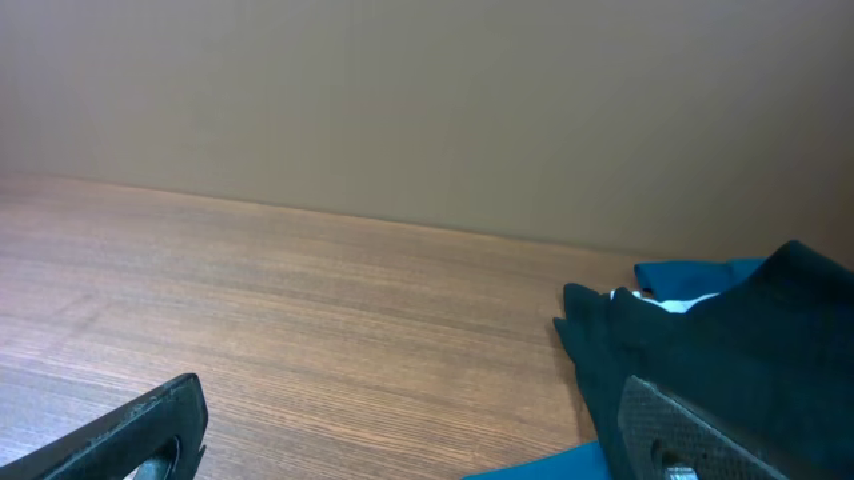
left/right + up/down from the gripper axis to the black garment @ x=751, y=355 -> The in-plane displacement from the gripper axis to the black garment @ x=751, y=355 amounts to 275 mm to the right and 168 mm down.
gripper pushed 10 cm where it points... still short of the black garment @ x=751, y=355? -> yes
